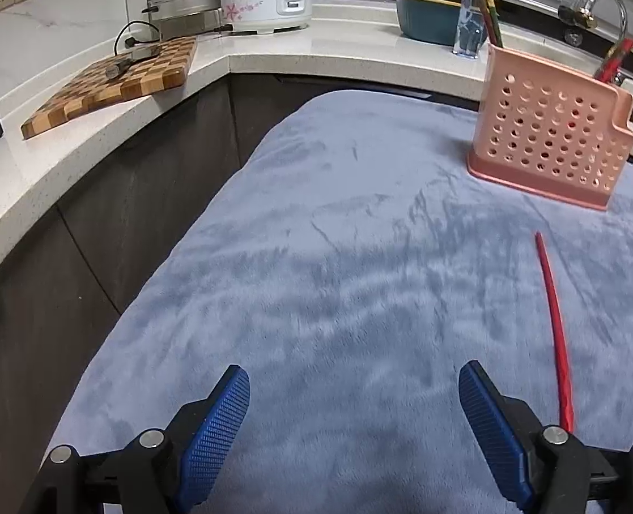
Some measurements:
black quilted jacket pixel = not found
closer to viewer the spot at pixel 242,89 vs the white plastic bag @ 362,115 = no white plastic bag in this image
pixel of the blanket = 323,274
